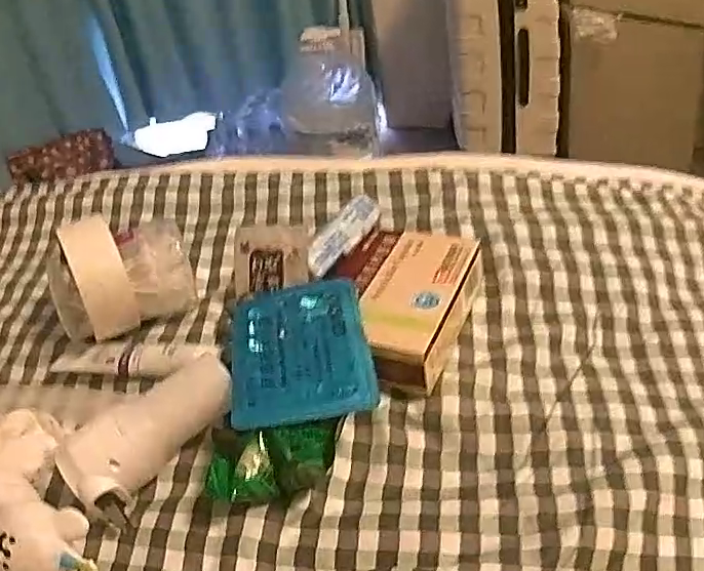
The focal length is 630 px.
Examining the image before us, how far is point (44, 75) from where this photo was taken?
68.09 inches

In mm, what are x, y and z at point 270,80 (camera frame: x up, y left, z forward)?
(720, 251, 2115)

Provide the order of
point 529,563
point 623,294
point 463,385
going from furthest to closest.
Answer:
point 623,294 → point 463,385 → point 529,563

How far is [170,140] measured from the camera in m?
2.092

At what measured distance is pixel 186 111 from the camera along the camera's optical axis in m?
2.216

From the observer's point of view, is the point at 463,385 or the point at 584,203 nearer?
the point at 463,385

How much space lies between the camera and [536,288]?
0.385 meters

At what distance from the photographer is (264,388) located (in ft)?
0.973

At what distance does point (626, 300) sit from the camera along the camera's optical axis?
0.378 meters

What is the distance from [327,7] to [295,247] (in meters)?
1.812

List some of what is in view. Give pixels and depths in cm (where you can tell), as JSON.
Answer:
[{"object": "water jug", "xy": [330, 89]}, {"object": "clear jar", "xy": [110, 279]}, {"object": "tube", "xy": [120, 363], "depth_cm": 35.4}]

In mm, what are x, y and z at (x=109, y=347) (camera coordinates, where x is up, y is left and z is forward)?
(-35, 149, 370)

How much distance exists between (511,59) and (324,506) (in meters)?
1.515

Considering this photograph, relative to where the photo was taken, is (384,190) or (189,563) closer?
(189,563)

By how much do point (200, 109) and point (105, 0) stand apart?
537 mm

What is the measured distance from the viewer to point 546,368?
344 mm

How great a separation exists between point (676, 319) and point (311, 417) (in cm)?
24.7

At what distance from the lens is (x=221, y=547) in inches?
10.56
